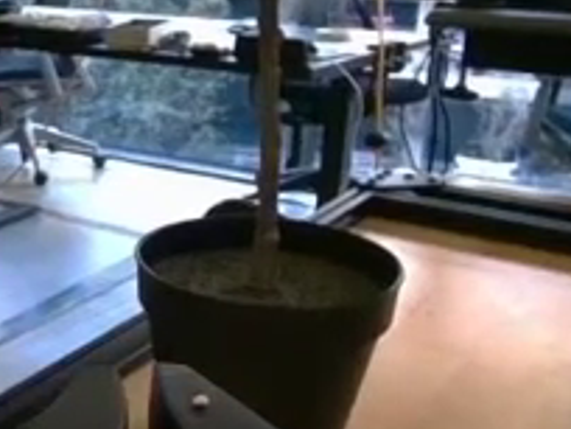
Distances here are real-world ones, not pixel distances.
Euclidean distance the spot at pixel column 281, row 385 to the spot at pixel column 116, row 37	59.3 in
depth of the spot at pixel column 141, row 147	121.5 in
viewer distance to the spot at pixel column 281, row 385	14.7 in
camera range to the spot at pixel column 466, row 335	22.5 in
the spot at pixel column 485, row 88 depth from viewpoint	42.9 in
